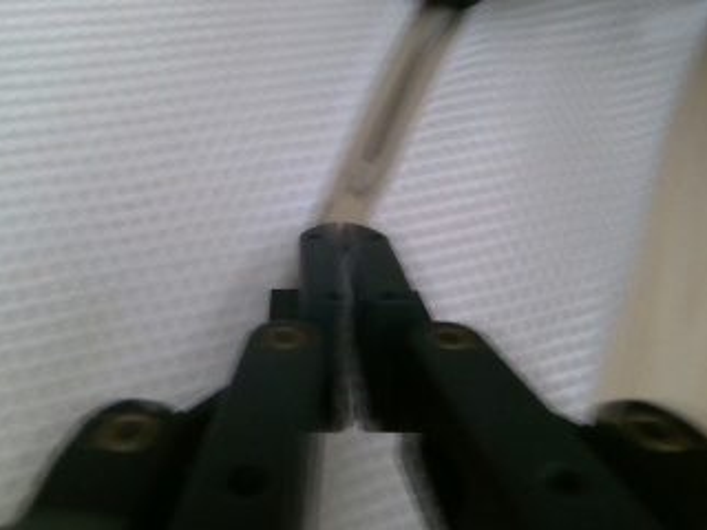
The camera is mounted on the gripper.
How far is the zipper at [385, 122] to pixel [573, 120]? 0.063 m.
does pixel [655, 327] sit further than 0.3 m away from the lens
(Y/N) N.
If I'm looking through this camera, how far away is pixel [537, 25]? 0.167 m.
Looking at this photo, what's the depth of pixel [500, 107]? 0.154 m.
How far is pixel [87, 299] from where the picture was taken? 0.109 m.
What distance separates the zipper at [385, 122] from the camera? 0.142 m.
